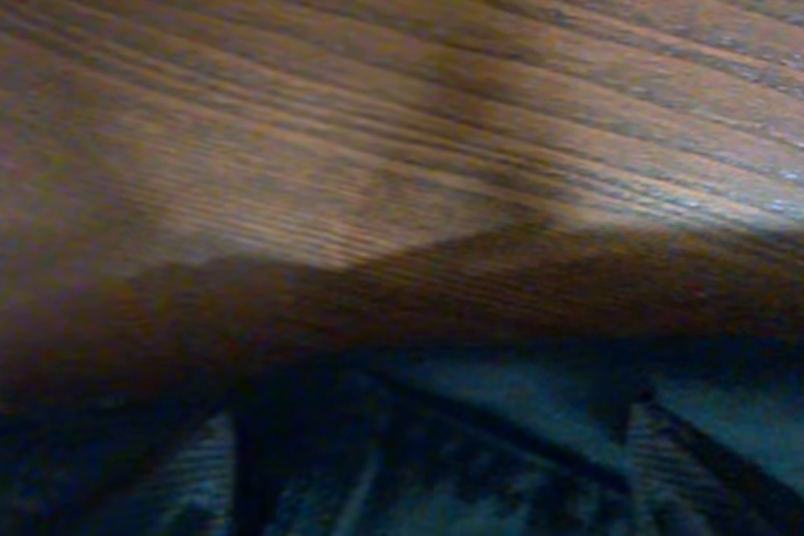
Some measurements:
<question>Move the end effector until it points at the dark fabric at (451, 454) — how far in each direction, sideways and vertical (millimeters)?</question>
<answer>Right by 4 mm, then down by 5 mm</answer>
